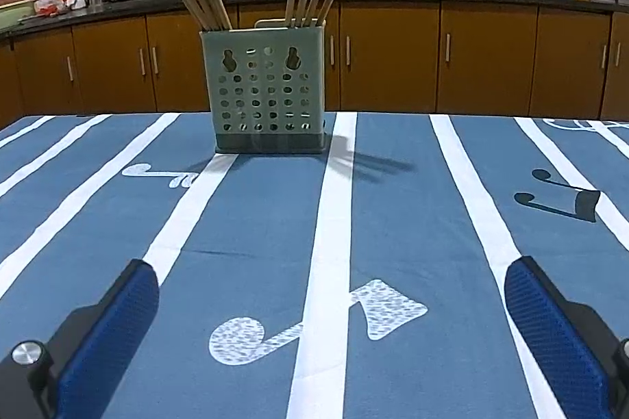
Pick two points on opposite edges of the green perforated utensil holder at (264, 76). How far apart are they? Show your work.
Actual span ≈ 13.0 cm
Opposite edges: (207, 87), (323, 86)
Apparent span = √((323 - 207)² + (87 - 86)²) = 116 px
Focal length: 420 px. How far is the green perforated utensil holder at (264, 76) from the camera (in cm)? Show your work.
Depth = focal length · actual span / apparent span = 420 · 13.0 / 116 = 47.1 cm
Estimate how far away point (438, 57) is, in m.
1.577
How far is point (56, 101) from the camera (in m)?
1.622
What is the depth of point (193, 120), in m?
0.589
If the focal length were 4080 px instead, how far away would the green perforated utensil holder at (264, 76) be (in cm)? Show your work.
Depth = focal length · actual span / apparent span = 4080 · 13.0 / 116 = 457.2 cm
